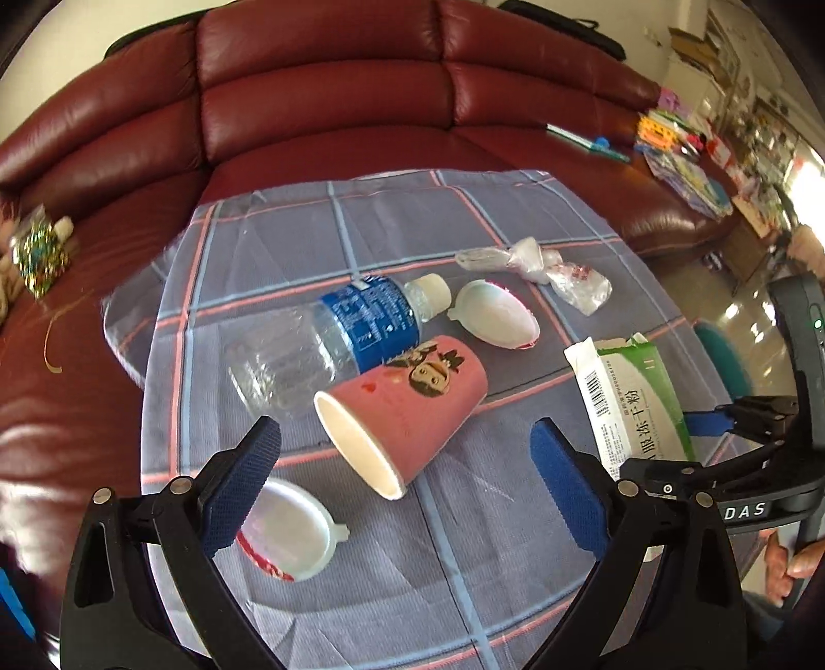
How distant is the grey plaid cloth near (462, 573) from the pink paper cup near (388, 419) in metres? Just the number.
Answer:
0.115
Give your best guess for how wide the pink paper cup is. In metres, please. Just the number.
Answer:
0.056
